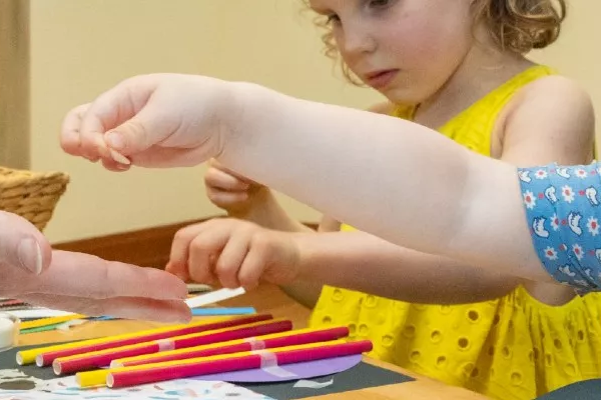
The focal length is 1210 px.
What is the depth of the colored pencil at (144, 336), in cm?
88.4
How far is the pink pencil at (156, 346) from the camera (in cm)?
87.7
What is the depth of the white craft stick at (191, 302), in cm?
110.4
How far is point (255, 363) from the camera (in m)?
0.840
